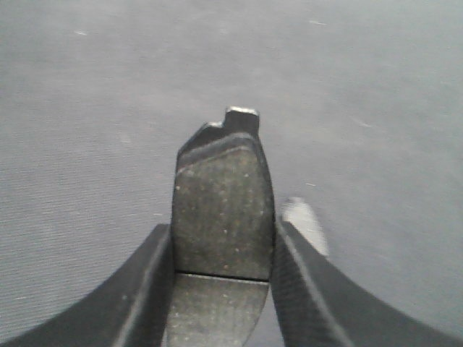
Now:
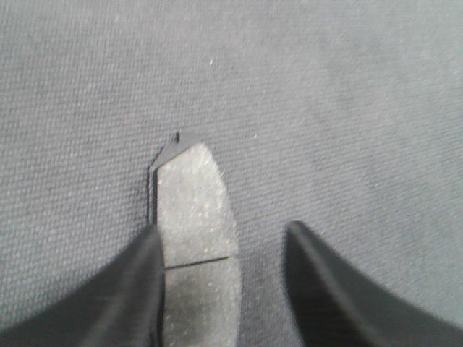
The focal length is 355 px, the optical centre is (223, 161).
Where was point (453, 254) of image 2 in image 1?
out of view
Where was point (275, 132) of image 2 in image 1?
[437, 190]
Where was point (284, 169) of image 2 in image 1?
[445, 208]
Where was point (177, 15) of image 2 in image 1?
[381, 140]
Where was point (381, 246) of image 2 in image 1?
out of view
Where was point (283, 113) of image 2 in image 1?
[439, 181]
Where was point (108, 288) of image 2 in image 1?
on the gripper
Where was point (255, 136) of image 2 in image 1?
[427, 192]
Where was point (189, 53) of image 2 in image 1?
[389, 155]
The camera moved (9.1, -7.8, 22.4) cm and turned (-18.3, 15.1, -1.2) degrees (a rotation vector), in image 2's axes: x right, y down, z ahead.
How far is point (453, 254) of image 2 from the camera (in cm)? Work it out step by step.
In image 1: out of view, so can't triangulate
Estimated depth ≈ 22.4 cm
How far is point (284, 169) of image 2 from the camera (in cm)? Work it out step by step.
In image 1: (445, 208)
Lens distortion: small
With the camera's turn undone = (445, 208) rotated by (18.3, -15.1, 1.2) degrees = (332, 97)
Shift in y = 97 - 169 = -72 px
Pixels from centre = 97 - 161 = -64 px
Depth = (focal length * move down - pixels from centre * move ahead) / shift = (355 * (-7.8) - (-64) * 22.4) / (-72) = (-2769 - (-1433.6)) / (-72) = -1335.4 / (-72) = 18.5 cm
